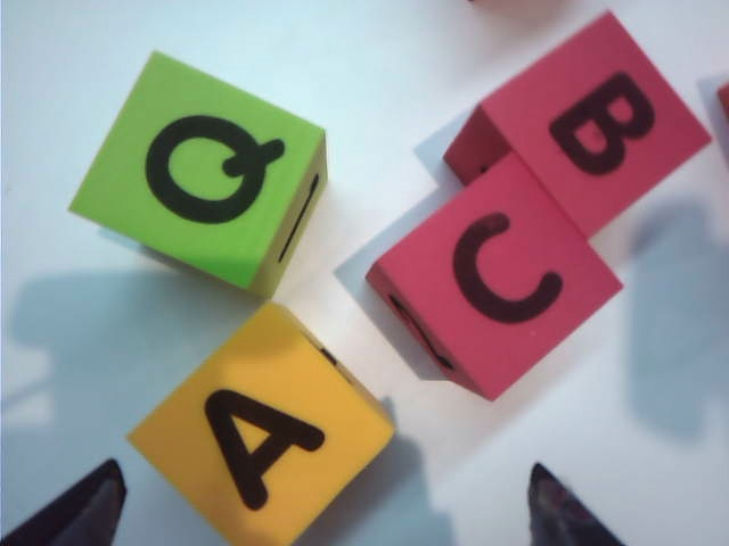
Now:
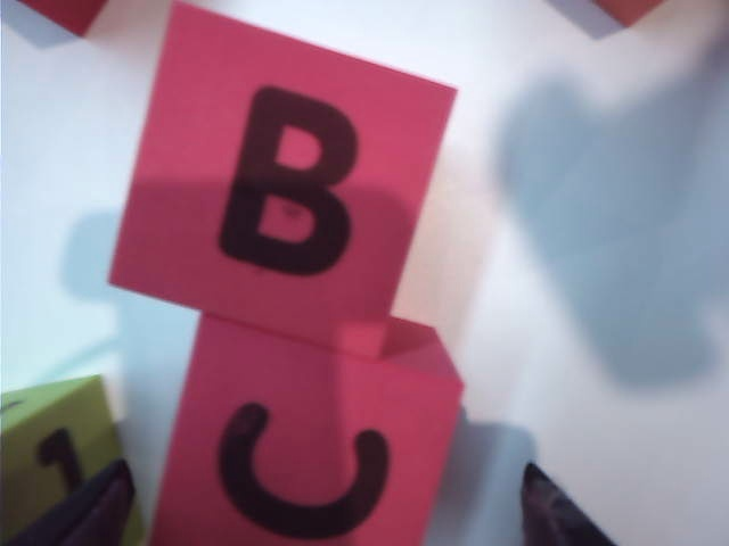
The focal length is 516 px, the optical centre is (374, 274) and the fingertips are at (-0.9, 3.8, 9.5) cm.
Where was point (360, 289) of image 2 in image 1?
[606, 197]
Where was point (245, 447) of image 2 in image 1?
[483, 237]
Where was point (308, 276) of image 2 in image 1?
[584, 173]
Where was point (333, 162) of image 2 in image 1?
[634, 126]
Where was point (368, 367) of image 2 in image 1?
[579, 241]
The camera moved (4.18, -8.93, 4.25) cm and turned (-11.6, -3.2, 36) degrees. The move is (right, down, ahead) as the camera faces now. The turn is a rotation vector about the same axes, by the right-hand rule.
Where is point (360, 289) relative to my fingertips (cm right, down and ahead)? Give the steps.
In image 1: (606, 197)
Lens distortion: small
Corrected for the turn = (606, 197) rotated by (11.6, 3.2, -36) degrees = (526, -59)
Parallax in y = -59 - 289 = -348 px
Pixels from centre = -59 - 274 = -333 px
Depth = (focal length * move down - pixels from centre * move ahead) / parallax = (516 * (-8.93) - (-333) * 4.25) / (-348) = (-4607.88 - (-1415.25)) / (-348) = -3192.63 / (-348) = 9.2 cm
Right of the camera = (x - centre x) * depth / focal length = (360 - 374) * 9.2 / 516 = -0.2 cm
Down from the camera = (y - centre y) * depth / focal length = (289 - 274) * 9.2 / 516 = 0.3 cm
From the fingertips = (right, down, depth) - fingertips = (-0.2, 0.3, 9.2) - (-0.9, 3.8, 9.5) = (0.7, -3.5, -0.3) cm
Between the fingers? no
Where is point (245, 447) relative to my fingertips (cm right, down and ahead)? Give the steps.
In image 1: (483, 237)
Lens distortion: small
Corrected for the turn = (483, 237) rotated by (11.6, 3.2, -36) degrees = (439, 64)
Parallax in y = 64 - 447 = -383 px
Pixels from centre = 64 - 274 = -210 px
Depth = (focal length * move down - pixels from centre * move ahead) / parallax = (516 * (-8.93) - (-210) * 4.25) / (-383) = (-4607.88 - (-892.5)) / (-383) = -3715.38 / (-383) = 9.7 cm
Right of the camera = (x - centre x) * depth / focal length = (245 - 374) * 9.7 / 516 = -2.4 cm
Down from the camera = (y - centre y) * depth / focal length = (447 - 274) * 9.7 / 516 = 3.3 cm
From the fingertips = (right, down, depth) - fingertips = (-2.4, 3.3, 9.7) - (-0.9, 3.8, 9.5) = (-1.5, -0.5, 0.2) cm
Between the fingers? yes
